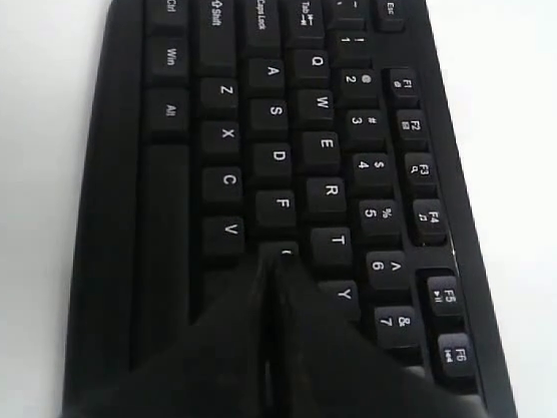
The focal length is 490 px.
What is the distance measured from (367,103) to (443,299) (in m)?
0.08

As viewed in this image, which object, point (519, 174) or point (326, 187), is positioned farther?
point (519, 174)

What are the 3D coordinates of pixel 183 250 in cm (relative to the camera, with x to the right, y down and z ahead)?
(-3.2, 1.4, 16.8)

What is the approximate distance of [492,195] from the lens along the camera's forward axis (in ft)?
0.71

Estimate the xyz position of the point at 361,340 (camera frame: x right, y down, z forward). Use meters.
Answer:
(0.013, 0.021, 0.080)

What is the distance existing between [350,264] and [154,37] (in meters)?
0.12

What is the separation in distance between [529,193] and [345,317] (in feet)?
0.36

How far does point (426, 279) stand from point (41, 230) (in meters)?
0.14

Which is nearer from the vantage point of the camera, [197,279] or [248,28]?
[197,279]

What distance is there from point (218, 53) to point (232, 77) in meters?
0.01

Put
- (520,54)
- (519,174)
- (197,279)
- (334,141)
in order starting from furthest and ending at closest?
(520,54), (519,174), (334,141), (197,279)

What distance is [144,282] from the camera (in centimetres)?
16.4

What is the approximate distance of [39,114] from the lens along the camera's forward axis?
192 millimetres

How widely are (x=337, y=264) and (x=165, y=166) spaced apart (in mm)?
70

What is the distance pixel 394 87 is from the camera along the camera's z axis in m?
0.20

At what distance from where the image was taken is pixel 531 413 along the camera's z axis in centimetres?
19.2

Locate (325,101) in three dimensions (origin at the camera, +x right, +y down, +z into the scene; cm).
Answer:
(1.8, -4.2, 19.4)

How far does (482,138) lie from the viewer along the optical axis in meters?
0.23

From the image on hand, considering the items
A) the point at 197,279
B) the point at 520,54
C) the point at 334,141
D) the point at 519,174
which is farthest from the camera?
the point at 520,54

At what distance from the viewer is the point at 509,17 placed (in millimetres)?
251

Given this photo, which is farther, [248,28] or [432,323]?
[248,28]

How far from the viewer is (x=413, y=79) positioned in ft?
0.67

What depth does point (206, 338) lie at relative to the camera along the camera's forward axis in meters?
0.08
